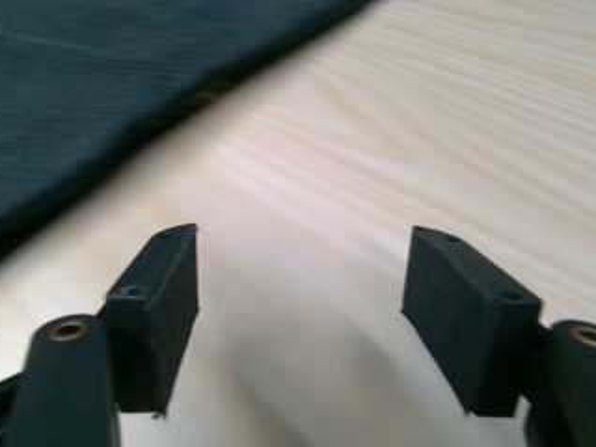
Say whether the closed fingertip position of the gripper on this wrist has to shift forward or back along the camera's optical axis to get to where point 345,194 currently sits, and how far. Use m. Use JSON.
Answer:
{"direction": "forward", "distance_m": 0.041}

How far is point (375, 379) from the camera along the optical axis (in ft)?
0.387

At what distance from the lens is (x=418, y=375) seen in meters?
0.119

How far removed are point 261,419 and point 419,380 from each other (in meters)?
0.046

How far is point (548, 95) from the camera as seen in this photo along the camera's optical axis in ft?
0.614

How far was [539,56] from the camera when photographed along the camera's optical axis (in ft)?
0.666

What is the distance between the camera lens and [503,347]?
2.80 inches

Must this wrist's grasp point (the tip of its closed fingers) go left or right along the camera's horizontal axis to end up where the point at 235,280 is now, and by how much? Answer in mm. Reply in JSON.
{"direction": "left", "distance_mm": 19}

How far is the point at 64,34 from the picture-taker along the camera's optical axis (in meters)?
0.197

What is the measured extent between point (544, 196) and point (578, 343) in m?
0.106

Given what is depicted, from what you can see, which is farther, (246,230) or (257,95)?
(257,95)

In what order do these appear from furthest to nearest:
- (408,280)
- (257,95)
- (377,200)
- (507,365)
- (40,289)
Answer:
(257,95) > (377,200) > (40,289) > (408,280) > (507,365)

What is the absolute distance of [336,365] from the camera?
0.391ft

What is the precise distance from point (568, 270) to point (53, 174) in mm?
185

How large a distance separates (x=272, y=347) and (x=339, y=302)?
0.084 feet

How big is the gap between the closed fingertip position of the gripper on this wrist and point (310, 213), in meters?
0.038

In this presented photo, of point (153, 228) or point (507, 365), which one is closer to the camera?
point (507, 365)

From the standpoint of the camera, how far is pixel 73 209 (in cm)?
14.6

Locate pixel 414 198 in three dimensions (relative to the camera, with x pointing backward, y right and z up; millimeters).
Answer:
(-154, 42, 9)

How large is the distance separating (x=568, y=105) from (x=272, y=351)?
16.5cm

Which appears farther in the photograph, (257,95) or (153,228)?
(257,95)

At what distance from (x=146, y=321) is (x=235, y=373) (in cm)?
5.9

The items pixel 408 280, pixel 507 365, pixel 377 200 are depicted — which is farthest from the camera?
pixel 377 200

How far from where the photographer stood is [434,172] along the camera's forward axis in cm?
16.1

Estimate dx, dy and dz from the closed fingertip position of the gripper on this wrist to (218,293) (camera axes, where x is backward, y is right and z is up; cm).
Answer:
(-1.8, -2.5, -1.6)

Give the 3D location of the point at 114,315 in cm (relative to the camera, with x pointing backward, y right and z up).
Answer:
(-6.4, -3.0, -1.5)

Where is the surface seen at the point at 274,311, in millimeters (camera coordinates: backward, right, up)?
(-128, -8, -28)
